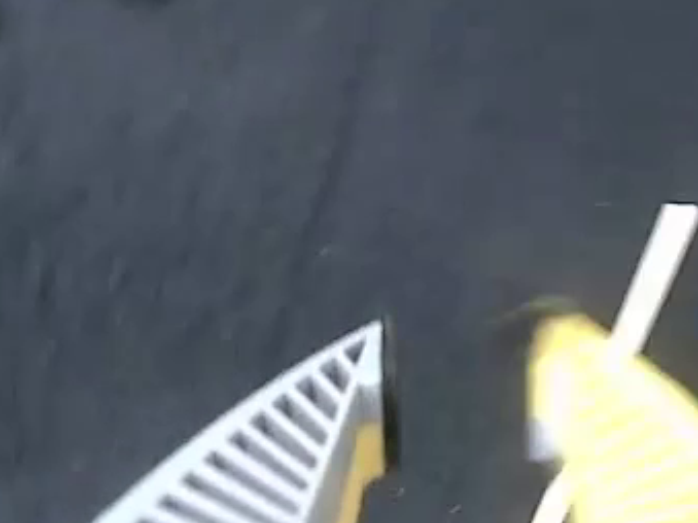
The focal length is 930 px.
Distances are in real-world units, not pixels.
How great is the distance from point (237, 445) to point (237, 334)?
0.486 ft

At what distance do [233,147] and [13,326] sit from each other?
7.4 cm

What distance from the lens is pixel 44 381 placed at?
0.25 m

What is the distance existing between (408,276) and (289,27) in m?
0.09

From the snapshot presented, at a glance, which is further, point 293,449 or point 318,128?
point 318,128

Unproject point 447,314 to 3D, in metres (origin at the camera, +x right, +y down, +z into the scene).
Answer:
(0.027, 0.014, 0.254)

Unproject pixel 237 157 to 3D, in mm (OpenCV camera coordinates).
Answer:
(-32, -30, 269)

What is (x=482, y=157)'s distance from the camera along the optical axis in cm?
26.6

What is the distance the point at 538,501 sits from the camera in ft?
0.78

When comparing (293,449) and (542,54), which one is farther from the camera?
(542,54)

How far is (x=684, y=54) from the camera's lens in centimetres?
27.4

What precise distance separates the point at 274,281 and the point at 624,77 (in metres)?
0.12

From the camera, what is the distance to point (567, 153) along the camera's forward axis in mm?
266

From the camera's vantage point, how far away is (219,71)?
27.7 cm

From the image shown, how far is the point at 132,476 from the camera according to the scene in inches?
9.64

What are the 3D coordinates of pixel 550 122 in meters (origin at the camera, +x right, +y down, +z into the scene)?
(0.059, -0.041, 0.269)

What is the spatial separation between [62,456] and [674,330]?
16.3 centimetres

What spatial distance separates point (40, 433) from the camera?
249mm

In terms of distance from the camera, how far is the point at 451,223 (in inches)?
10.27

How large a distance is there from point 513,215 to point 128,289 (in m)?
0.11

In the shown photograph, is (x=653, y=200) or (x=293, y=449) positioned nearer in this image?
(x=293, y=449)
